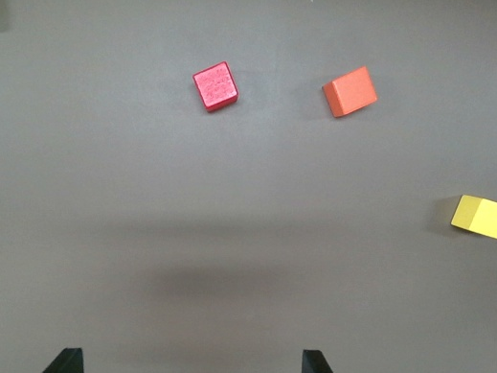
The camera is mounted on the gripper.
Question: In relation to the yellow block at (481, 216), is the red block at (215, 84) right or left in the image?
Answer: left

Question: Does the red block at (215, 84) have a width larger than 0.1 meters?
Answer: no

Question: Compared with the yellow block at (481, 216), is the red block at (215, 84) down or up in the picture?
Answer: up

